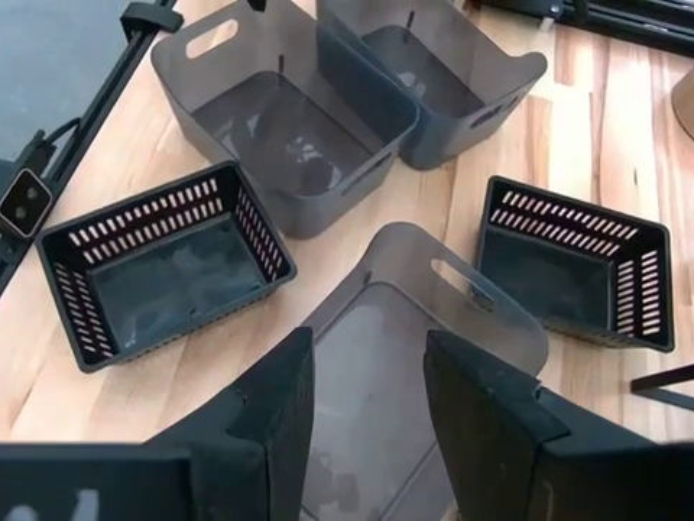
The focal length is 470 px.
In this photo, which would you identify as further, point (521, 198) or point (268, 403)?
point (521, 198)

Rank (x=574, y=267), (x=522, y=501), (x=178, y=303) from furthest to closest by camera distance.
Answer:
(x=574, y=267), (x=178, y=303), (x=522, y=501)

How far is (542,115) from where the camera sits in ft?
1.711

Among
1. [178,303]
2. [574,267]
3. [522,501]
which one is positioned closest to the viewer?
[522,501]

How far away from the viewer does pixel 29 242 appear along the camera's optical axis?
375 millimetres

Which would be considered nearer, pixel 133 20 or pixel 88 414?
pixel 88 414

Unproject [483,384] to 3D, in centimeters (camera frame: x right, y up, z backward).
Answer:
(2.2, -2.0, -7.7)

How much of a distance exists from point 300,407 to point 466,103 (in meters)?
0.487

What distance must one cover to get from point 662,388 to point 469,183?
0.800ft

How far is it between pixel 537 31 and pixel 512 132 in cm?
17.4

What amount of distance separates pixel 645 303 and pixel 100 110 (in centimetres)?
52.2

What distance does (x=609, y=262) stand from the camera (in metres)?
0.444

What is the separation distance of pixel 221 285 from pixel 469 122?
24.9cm

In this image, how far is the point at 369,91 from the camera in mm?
433

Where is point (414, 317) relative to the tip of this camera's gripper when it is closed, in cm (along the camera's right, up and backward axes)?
(5.0, -2.9, -28.9)

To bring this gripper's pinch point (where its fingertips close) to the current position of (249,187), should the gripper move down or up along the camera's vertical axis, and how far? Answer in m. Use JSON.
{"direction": "up", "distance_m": 0.078}

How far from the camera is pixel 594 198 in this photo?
1.577 feet

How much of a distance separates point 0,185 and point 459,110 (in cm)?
42.3

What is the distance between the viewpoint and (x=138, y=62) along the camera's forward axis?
0.480 m

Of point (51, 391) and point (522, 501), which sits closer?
point (522, 501)

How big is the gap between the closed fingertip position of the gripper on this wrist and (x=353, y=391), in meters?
0.269

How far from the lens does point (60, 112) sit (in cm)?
146.3

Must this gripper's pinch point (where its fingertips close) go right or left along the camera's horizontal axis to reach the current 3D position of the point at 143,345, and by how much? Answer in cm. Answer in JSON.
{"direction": "left", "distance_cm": 14.5}

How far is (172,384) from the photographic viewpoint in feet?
1.145

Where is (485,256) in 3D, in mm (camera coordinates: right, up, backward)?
(125, 3, -431)

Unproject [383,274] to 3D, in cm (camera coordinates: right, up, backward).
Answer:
(3.1, -1.2, -40.3)

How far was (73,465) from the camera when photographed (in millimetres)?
34
